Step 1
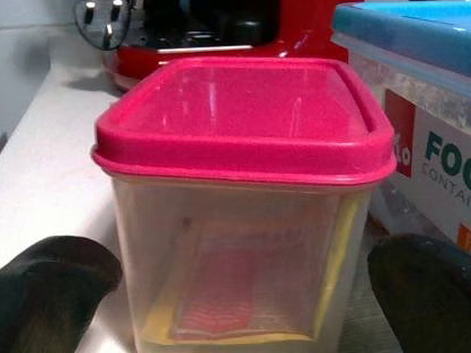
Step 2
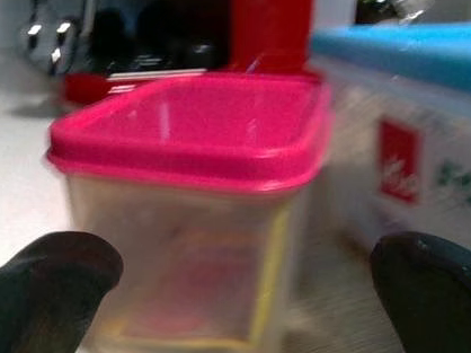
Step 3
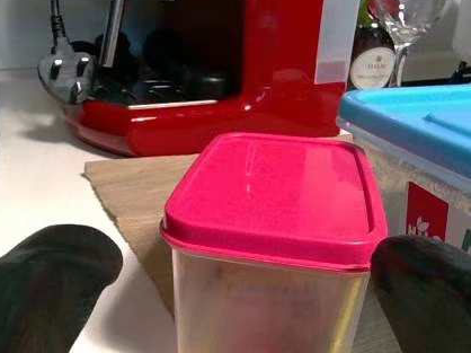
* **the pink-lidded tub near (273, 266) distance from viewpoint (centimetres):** 12.3
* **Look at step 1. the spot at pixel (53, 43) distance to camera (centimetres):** 51.8
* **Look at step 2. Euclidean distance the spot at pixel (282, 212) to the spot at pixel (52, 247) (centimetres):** 4.9
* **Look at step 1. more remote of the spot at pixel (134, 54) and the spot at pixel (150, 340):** spot at pixel (134, 54)
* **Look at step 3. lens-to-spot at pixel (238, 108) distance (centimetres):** 38.4
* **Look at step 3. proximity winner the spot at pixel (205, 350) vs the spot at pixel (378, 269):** spot at pixel (378, 269)
